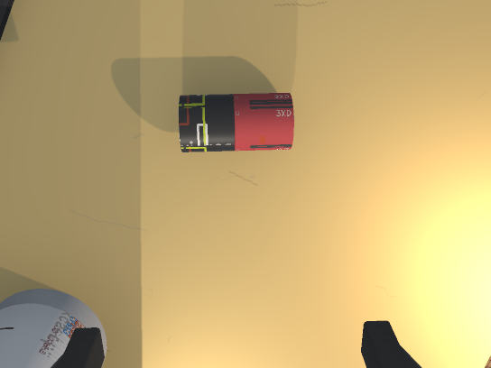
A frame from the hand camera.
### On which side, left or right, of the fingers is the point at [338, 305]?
right

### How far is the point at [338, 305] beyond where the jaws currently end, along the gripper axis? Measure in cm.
9.6 centimetres

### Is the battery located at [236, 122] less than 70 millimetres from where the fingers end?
no

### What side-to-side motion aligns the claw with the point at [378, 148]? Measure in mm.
73 millimetres to the right

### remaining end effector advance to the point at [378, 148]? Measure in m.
0.109 metres

